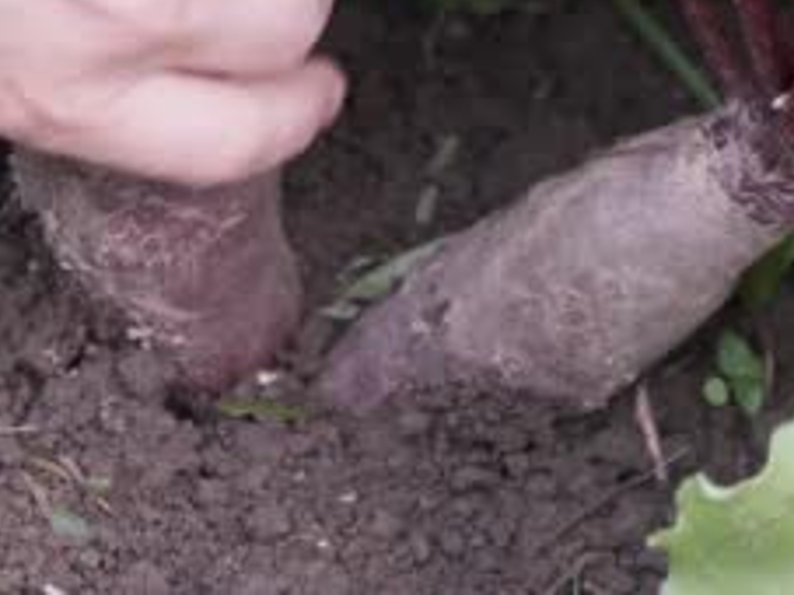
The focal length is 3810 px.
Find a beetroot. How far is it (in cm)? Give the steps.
Pixel: (568, 278)
Opposite edges: (327, 400), (757, 176)
Size in pixels = sqrt((757 - 327)**2 + (400 - 176)**2) = 485 px
Actual size ~ 6.8 cm
Distance from the camera = focal length * actual size / size in pixels = 3810 * 6.8 / 485 = 53.4 cm
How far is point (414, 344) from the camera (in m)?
0.547
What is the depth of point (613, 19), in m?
0.620
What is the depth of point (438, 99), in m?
0.604
